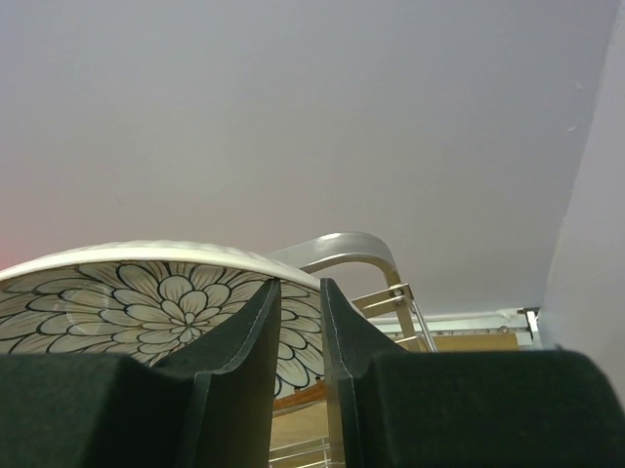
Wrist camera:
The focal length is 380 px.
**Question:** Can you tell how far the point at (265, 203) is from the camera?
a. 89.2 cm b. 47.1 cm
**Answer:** b. 47.1 cm

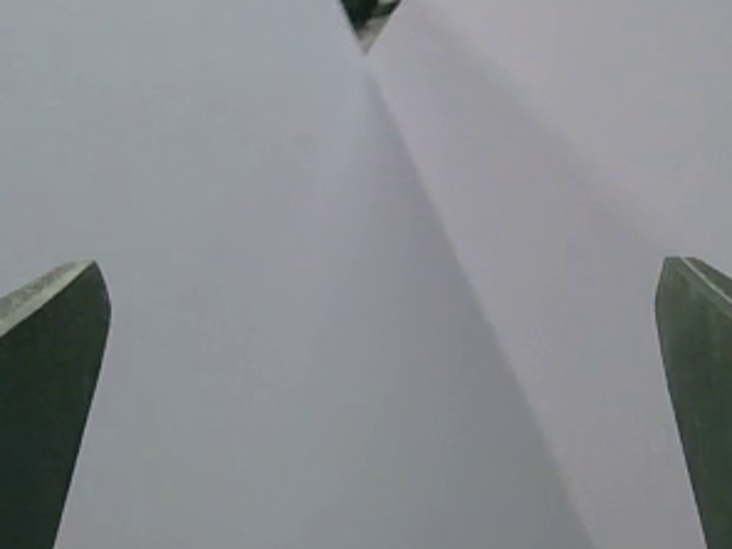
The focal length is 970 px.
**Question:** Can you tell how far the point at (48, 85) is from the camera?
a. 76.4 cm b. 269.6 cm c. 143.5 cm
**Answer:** a. 76.4 cm

